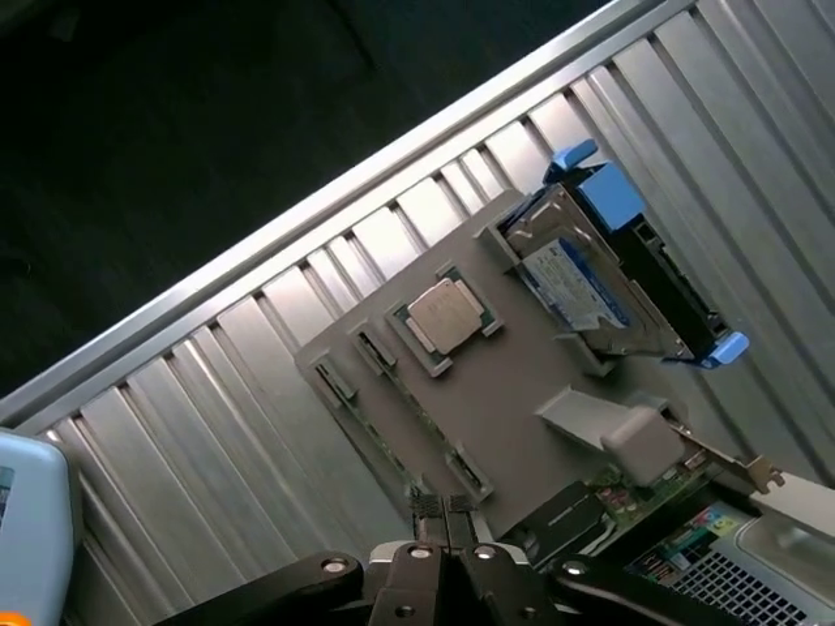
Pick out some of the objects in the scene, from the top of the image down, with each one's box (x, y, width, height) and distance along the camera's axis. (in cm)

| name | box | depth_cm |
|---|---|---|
| hard drive | [496, 140, 253, 229] | 24.4 |
| computer processor chip | [406, 278, 78, 77] | 35.9 |
| light blue plastic device | [0, 429, 82, 197] | 33.0 |

